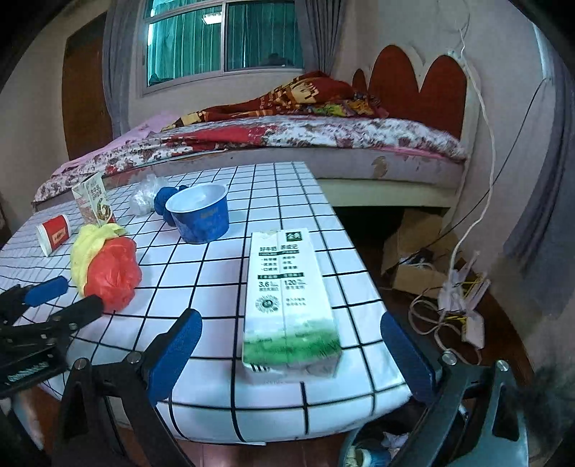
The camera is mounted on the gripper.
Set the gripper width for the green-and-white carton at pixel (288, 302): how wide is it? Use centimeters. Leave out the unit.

5

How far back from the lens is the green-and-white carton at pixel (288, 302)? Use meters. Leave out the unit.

0.13

